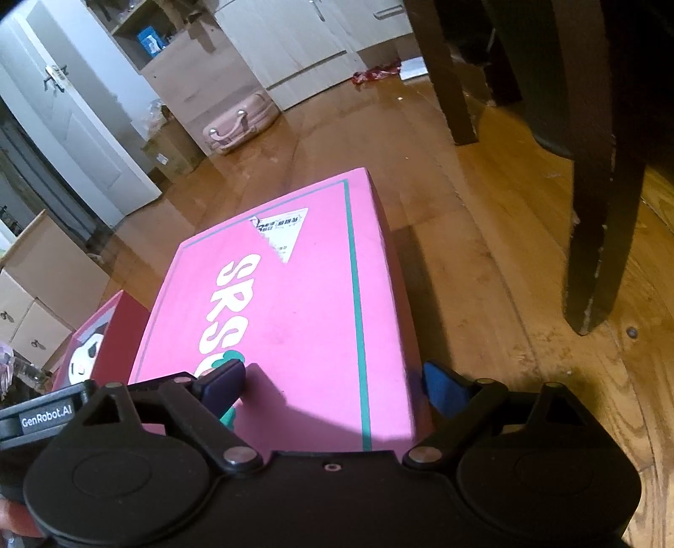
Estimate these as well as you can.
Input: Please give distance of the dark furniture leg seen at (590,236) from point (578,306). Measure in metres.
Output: 0.058 m
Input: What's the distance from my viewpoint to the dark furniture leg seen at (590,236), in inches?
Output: 4.4 in
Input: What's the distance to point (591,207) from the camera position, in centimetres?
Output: 10.3 cm
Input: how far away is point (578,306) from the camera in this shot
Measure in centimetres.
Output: 15.0 cm
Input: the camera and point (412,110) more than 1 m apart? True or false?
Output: False
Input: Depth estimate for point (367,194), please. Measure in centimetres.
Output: 18.8 cm
